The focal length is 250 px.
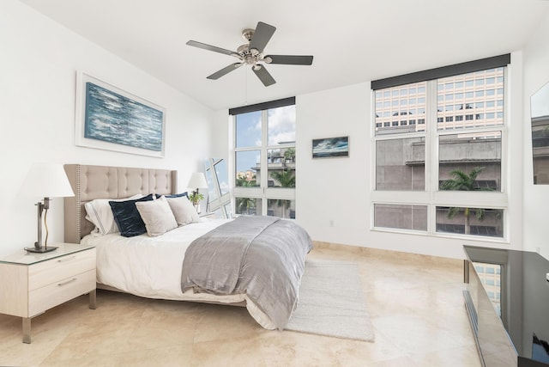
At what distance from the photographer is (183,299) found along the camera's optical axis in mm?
2182

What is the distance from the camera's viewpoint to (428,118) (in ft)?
12.1

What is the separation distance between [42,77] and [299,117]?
3.54 meters

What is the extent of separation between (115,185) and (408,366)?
341 cm

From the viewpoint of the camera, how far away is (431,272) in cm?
321

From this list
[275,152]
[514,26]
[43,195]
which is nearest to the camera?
[43,195]

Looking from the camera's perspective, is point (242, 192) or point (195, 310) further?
point (242, 192)

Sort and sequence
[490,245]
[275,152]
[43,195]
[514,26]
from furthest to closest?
[275,152], [490,245], [514,26], [43,195]

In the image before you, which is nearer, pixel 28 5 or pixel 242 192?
pixel 28 5

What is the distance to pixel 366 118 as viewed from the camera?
4059 millimetres

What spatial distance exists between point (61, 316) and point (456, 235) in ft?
15.5

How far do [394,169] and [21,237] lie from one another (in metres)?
4.65

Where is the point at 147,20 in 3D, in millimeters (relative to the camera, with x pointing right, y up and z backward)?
(-1260, 1623, -2443)

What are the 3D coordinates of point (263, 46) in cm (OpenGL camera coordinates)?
(-10, 126, -227)

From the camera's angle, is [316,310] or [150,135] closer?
[316,310]

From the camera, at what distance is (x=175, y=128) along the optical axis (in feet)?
14.1

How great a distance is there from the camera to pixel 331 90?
433 centimetres

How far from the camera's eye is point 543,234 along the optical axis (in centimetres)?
242

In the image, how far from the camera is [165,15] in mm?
2385

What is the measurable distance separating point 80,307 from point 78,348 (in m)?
0.72

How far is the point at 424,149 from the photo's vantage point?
12.3 ft

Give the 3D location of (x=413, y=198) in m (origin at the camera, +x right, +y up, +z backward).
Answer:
(2.14, -0.24, -3.79)

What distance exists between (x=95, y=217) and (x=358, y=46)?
354 centimetres
